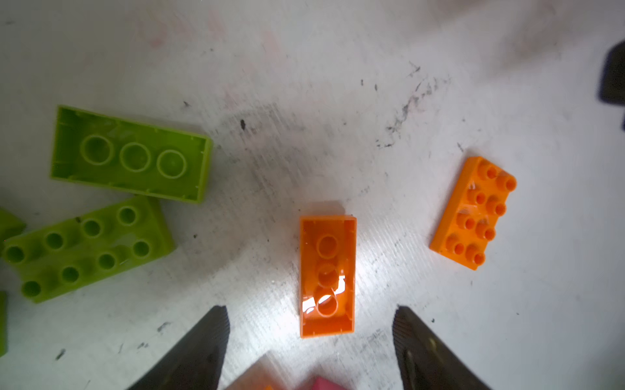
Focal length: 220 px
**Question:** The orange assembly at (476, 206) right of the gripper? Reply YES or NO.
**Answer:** YES.

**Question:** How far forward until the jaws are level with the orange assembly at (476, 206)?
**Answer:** 56 mm.

